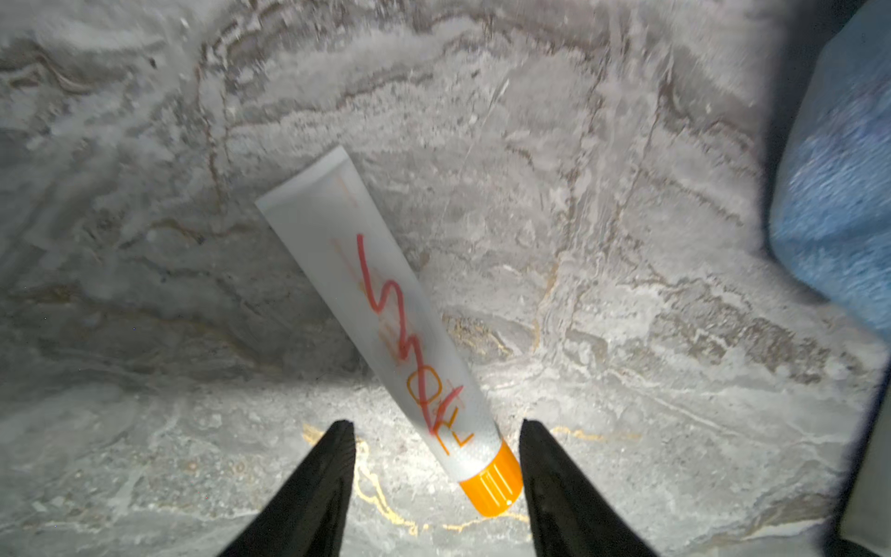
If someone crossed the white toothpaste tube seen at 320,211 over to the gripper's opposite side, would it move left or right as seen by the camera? right
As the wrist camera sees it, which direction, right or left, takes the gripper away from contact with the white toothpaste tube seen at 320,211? right
